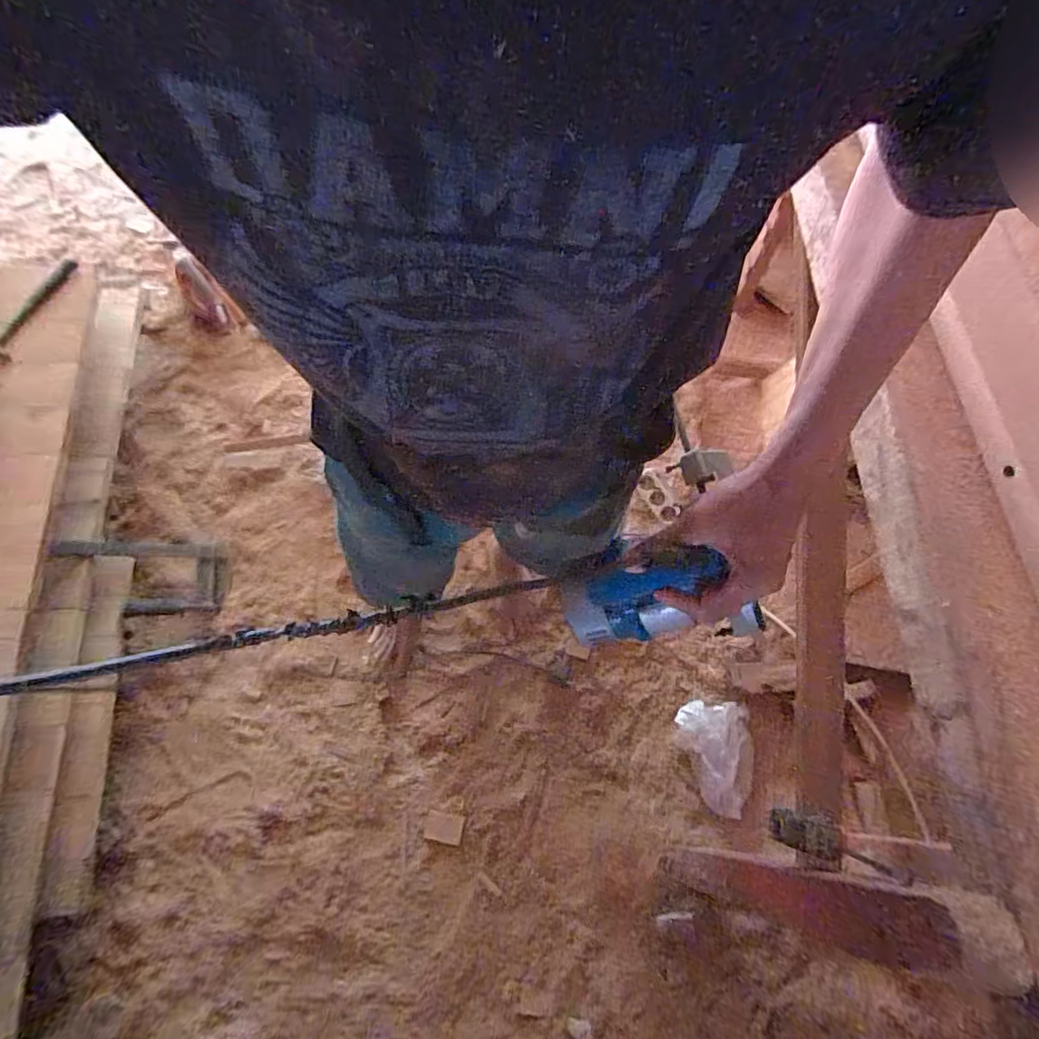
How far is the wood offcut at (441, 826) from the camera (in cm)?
107.7
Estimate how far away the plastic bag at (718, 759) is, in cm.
114.7
